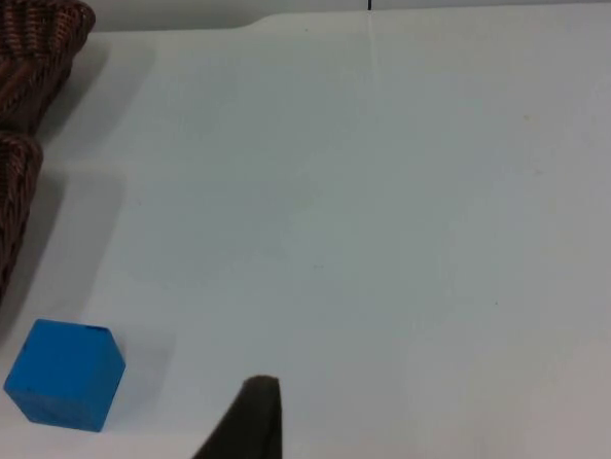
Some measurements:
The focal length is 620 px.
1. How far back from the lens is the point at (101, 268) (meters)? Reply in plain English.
The point at (101, 268) has a depth from the camera of 0.493 meters.
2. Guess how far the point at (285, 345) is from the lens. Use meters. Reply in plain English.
The distance between the lens and the point at (285, 345) is 0.442 meters.
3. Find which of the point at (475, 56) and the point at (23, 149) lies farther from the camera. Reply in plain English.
Of the point at (475, 56) and the point at (23, 149), the more remote from the camera is the point at (475, 56).
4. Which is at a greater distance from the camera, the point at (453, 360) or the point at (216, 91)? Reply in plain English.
Depth comparison of the point at (453, 360) and the point at (216, 91): the farther is the point at (216, 91).
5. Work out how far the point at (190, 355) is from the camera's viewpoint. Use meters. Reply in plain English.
The distance between the lens and the point at (190, 355) is 0.439 meters.
